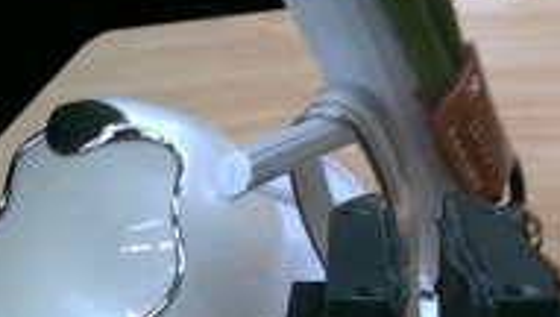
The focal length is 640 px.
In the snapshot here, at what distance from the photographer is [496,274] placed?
0.260ft

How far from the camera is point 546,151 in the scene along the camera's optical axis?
0.286 meters

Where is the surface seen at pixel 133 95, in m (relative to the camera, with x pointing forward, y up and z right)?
(0.518, 0.048, -0.111)

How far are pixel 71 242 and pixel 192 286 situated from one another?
4.53 inches

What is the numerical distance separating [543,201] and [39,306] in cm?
22.7

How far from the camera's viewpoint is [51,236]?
0.970 feet

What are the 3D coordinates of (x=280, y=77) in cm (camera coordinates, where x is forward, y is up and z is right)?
(43.9, 5.4, 0.2)

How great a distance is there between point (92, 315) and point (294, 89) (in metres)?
0.194

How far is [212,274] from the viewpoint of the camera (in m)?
0.208

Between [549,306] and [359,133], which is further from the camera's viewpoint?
[359,133]

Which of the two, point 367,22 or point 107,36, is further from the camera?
point 107,36

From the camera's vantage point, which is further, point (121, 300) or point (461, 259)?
point (121, 300)

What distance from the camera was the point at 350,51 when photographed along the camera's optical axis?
10.4 centimetres

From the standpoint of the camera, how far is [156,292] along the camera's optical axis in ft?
0.949

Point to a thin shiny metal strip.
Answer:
[406,227]

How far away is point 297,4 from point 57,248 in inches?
8.76

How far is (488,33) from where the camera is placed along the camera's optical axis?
36.8 centimetres

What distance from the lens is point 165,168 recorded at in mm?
273
